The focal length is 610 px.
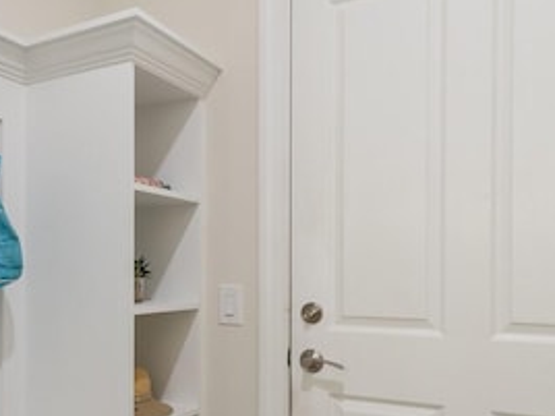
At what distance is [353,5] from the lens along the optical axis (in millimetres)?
1790

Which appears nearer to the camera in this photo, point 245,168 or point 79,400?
point 79,400

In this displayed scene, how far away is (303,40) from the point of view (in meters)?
1.83

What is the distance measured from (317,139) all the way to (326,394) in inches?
27.9

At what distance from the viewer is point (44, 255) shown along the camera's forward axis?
5.24ft

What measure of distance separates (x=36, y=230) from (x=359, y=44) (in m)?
1.02

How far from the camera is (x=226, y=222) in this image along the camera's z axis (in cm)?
185

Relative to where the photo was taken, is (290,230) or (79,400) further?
(290,230)

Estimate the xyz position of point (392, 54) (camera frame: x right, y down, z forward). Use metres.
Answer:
(0.28, -0.39, 1.74)

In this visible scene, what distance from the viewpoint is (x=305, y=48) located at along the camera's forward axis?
5.98 ft

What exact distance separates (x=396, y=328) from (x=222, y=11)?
3.48 feet

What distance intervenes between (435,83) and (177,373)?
1088 mm

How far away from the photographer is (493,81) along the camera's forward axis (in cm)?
165

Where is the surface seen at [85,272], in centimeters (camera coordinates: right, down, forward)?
(-51, 17, 154)

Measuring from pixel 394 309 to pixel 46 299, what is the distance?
0.94 m

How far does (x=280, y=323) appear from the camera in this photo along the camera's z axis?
1.77m

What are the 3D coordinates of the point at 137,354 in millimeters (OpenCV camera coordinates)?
(-459, 486, 1921)

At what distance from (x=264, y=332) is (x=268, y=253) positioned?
0.75 feet

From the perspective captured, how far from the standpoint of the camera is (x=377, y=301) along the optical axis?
1696 mm

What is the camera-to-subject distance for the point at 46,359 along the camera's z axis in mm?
1562
